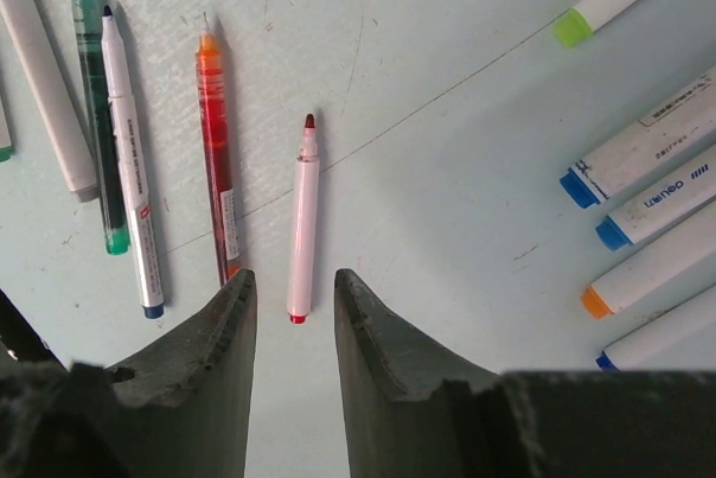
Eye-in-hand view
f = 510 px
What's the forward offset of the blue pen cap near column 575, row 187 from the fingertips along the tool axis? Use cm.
3.2 cm.
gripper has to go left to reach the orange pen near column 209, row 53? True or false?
True.
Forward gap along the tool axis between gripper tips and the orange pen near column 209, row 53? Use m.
0.080 m.
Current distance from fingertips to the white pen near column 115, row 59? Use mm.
112 mm.
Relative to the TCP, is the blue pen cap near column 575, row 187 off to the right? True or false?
True.
